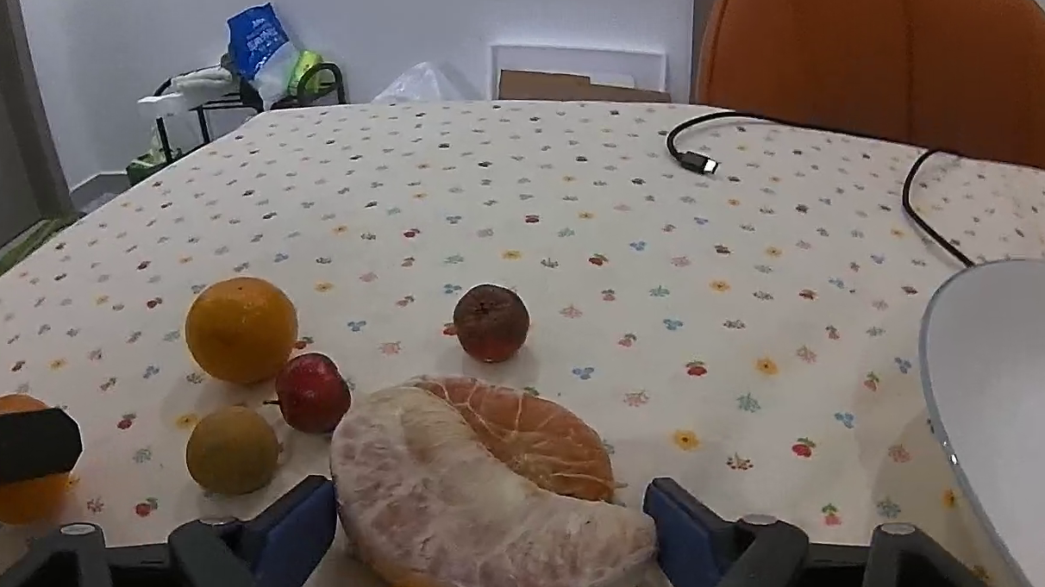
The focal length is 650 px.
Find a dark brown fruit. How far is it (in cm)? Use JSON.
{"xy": [491, 321], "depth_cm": 21.1}
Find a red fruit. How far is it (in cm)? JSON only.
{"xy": [312, 391], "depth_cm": 18.6}
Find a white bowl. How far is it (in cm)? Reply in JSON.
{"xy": [1026, 386], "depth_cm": 17.0}
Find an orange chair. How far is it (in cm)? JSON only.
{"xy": [896, 40], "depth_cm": 47.3}
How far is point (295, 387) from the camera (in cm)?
18.6
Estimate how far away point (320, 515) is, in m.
0.133
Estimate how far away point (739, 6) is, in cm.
44.4
